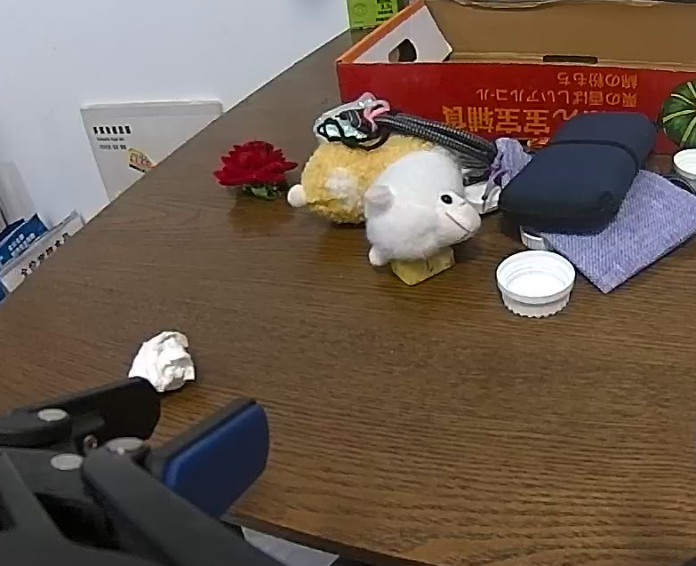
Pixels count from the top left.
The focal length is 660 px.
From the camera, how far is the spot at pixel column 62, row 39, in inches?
About 53.3 in.
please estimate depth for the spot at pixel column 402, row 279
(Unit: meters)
About 0.395 m.
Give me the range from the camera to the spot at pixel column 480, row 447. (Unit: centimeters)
About 28.5 cm.
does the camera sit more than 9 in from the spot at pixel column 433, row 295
Yes.
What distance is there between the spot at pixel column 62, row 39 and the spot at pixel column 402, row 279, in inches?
About 51.5 in.
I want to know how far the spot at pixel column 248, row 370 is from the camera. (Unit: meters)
About 0.358 m.
